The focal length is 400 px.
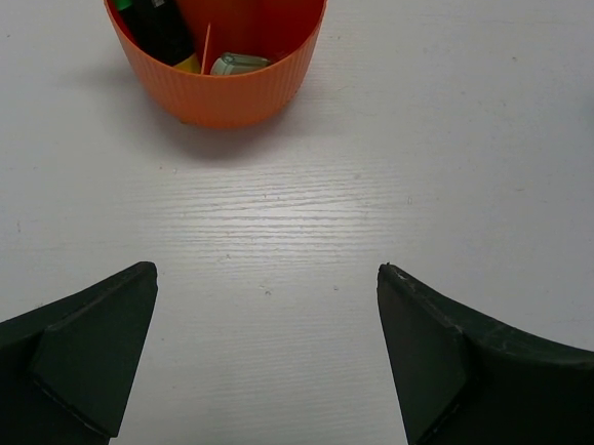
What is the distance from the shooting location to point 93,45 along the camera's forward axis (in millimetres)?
345

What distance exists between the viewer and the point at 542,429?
0.059 m

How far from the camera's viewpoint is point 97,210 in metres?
0.312

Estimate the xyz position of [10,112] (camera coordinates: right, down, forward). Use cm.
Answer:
(-23.8, -9.2, 32.2)

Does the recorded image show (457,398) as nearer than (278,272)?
Yes

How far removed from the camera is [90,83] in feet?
1.102

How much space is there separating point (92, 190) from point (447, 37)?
13.90 inches

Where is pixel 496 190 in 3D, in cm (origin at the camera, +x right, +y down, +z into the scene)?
(17.5, -2.8, 36.0)

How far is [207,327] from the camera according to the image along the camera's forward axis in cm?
30.2

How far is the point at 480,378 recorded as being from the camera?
7.3 cm

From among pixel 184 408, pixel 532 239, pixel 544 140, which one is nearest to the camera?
pixel 184 408

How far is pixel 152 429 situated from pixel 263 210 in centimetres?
18.2

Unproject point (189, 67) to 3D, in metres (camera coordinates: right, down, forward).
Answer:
(-0.075, -0.109, 0.278)

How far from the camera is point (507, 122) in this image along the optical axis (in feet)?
1.241

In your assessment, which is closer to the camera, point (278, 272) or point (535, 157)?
point (278, 272)

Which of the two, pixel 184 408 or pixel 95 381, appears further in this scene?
pixel 184 408

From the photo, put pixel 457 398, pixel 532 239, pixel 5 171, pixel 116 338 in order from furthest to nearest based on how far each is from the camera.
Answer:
pixel 532 239 → pixel 5 171 → pixel 116 338 → pixel 457 398

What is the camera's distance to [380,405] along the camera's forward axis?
30.5 cm

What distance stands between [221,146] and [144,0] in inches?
4.78

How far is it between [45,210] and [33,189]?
2.1 centimetres

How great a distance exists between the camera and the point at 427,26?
39.3 centimetres

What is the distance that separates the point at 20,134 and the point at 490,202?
1.318ft

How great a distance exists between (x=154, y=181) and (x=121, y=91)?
0.087 metres
